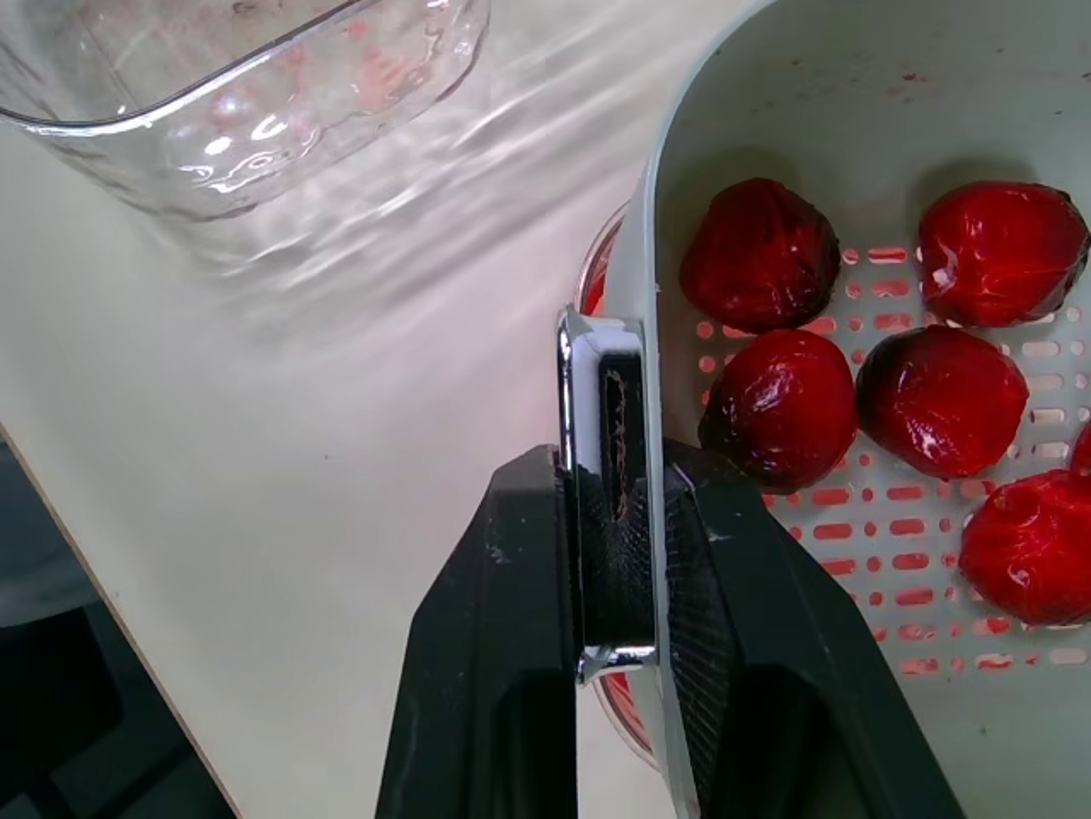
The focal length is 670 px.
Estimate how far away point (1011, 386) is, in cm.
13.1
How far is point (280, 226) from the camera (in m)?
0.215
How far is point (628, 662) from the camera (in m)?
0.075
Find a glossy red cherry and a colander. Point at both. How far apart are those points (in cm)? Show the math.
Glossy red cherry: at (762, 260), depth ~ 12.9 cm
Colander: at (870, 103), depth ~ 11.9 cm
Difference in the image plane ~ 3.1 cm
Depth difference = 12.9 - 11.9 = 1.0 cm
Straight-line distance = sqrt(difference in the image plane**2 + depth difference**2) = sqrt(3.1**2 + 1.0**2) = 3.3 cm
